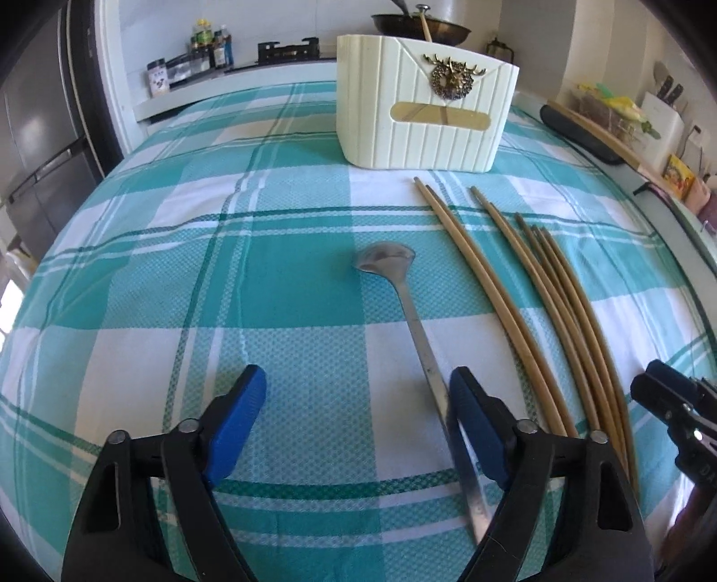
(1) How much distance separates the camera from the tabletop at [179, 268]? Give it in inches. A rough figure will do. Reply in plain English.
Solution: The distance from the camera to the tabletop at [179, 268] is 6 in.
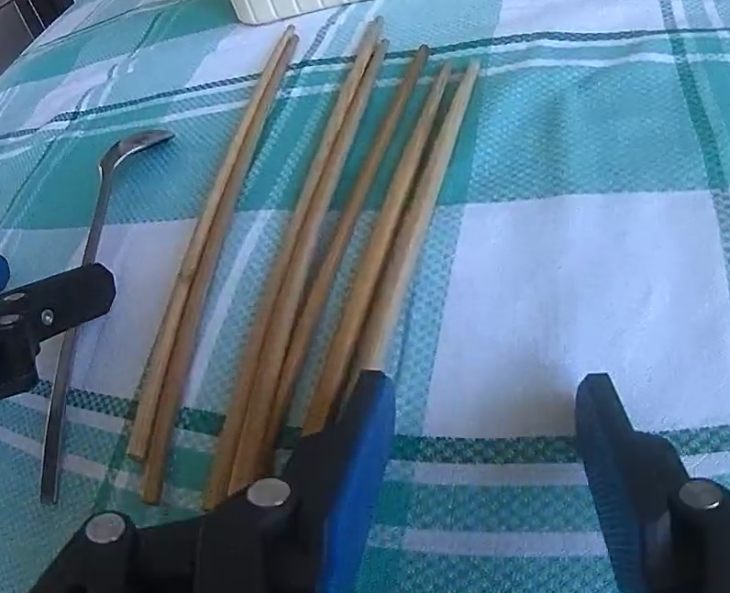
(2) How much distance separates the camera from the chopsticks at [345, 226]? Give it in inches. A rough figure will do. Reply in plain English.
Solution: The distance from the camera to the chopsticks at [345, 226] is 7 in.
